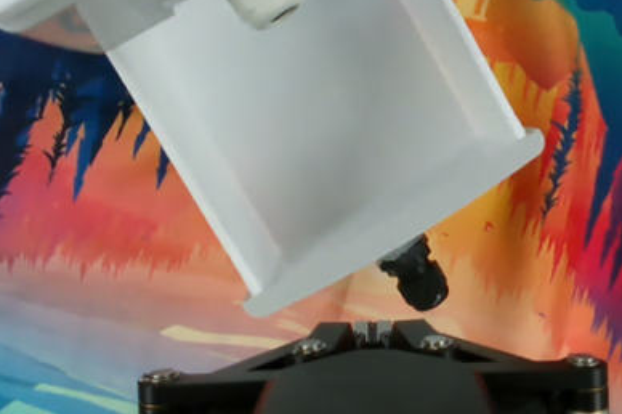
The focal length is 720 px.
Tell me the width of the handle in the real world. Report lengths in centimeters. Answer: Approx. 2.4 cm
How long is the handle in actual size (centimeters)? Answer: Approx. 3.8 cm
